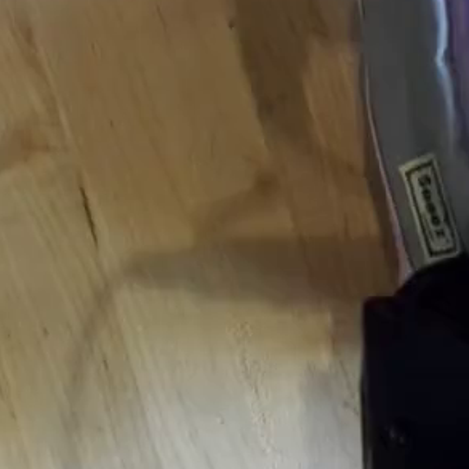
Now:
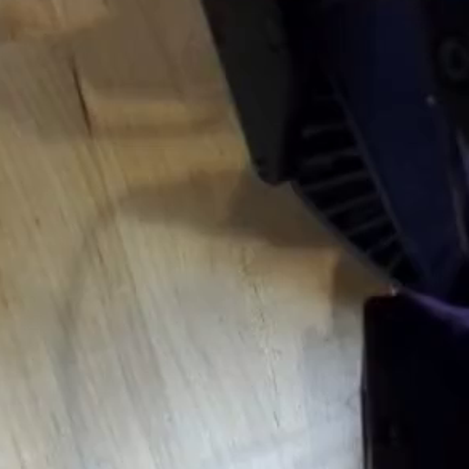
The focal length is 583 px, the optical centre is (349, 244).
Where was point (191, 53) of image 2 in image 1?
[191, 168]
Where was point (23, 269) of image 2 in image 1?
[31, 380]
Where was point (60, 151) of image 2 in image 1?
[67, 264]
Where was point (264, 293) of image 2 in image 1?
[266, 394]
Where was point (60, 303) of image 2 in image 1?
[66, 412]
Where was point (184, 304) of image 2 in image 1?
[188, 409]
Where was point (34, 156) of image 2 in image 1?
[43, 270]
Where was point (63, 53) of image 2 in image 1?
[71, 173]
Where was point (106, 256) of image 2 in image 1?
[111, 364]
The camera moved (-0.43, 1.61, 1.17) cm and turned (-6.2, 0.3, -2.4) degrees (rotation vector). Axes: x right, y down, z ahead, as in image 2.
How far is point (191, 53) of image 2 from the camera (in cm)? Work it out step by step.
In image 1: (191, 168)
Lens distortion: small
Corrected for the turn = (191, 168) rotated by (6.2, -0.3, 2.4) degrees = (189, 96)
Parallax in y = 96 - 53 = 43 px
Pixels from centre = 96 - 244 = -148 px
Depth = (focal length * move down - pixels from centre * move ahead) / parallax = (583 * 1.61 - (-148) * 1.17) / 43 = (938.63 - (-173.16)) / 43 = 1111.79 / 43 = 25.9 cm
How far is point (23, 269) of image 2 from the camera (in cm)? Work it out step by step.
In image 1: (31, 380)
Lens distortion: small
Corrected for the turn = (31, 380) rotated by (6.2, -0.3, 2.4) degrees = (29, 302)
Parallax in y = 302 - 269 = 33 px
Pixels from centre = 302 - 244 = 58 px
Depth = (focal length * move down - pixels from centre * move ahead) / parallax = (583 * 1.61 - 58 * 1.17) / 33 = (938.63 - 67.86) / 33 = 870.77 / 33 = 26.4 cm
